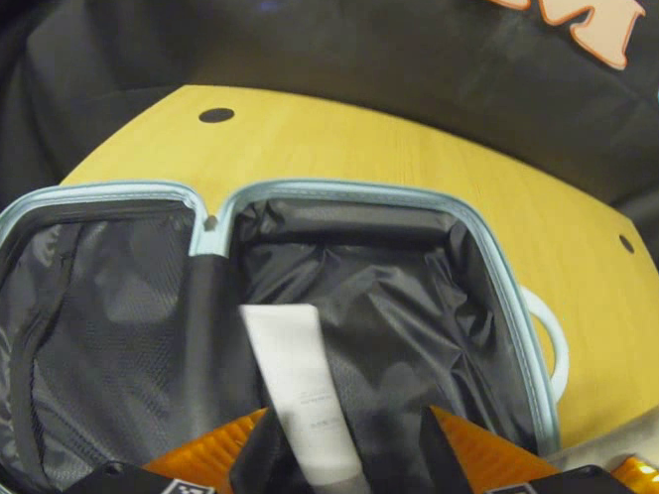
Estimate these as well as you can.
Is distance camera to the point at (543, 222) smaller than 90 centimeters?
Yes
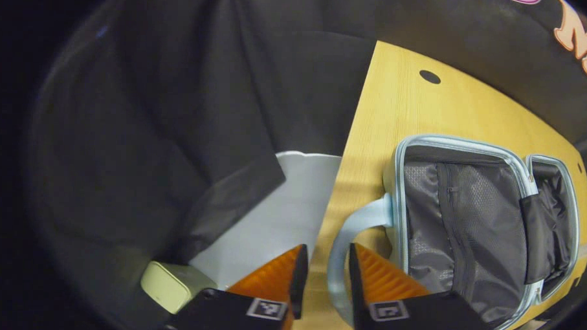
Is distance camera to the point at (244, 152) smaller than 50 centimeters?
No
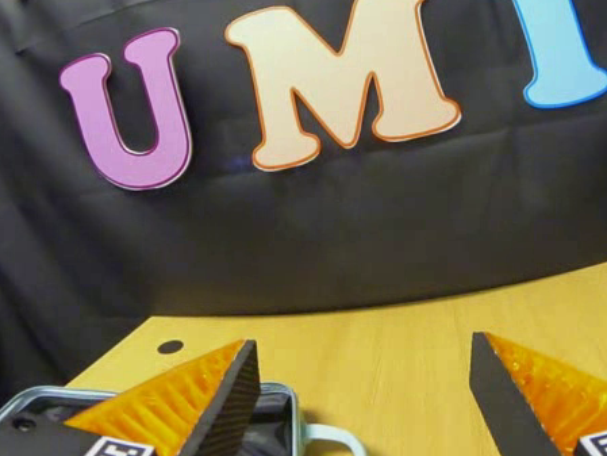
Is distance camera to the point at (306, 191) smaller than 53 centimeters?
No
